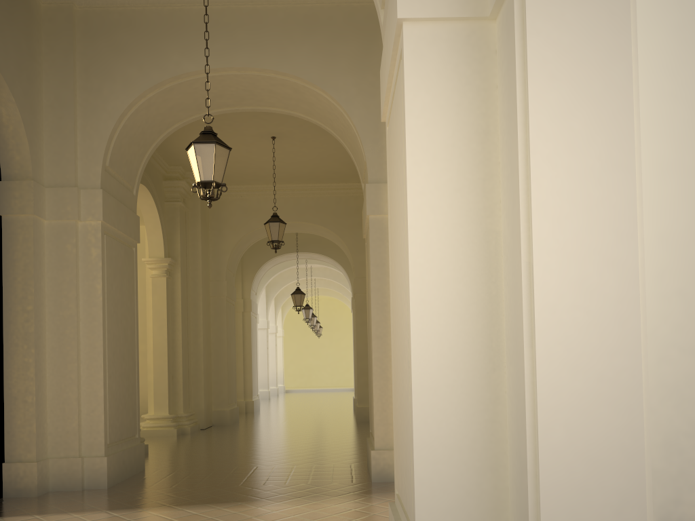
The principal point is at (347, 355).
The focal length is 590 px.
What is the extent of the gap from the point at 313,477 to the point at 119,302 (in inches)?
148

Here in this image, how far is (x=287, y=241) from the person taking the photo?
2103 cm

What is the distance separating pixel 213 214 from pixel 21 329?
31.7 feet

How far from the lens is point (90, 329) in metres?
7.95

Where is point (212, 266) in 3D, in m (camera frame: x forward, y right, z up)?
(16.49, -3.76, 2.47)

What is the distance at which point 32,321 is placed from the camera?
7541mm

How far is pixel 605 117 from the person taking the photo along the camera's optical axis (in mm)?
3103

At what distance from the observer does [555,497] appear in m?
3.06

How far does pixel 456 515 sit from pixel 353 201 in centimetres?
1410

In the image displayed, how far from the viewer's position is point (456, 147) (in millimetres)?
3495

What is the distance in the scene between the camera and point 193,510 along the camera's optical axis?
21.4 ft

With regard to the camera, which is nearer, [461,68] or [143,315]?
[461,68]

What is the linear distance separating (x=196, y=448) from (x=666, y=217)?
30.7ft

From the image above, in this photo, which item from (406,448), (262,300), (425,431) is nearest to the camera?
(425,431)

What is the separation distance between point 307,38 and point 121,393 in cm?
558

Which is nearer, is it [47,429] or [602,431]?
[602,431]

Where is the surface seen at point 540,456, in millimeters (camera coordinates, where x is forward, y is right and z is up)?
(3066, 996, -524)

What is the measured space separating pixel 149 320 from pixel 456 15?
12.5 meters

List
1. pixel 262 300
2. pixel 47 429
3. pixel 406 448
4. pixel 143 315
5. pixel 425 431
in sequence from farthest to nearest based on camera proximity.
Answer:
1. pixel 262 300
2. pixel 143 315
3. pixel 47 429
4. pixel 406 448
5. pixel 425 431

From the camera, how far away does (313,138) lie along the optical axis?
42.9 feet

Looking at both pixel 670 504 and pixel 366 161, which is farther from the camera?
pixel 366 161

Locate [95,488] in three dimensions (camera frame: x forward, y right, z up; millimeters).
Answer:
(7853, -3331, -1765)

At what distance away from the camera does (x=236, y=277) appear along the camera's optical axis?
68.6 feet
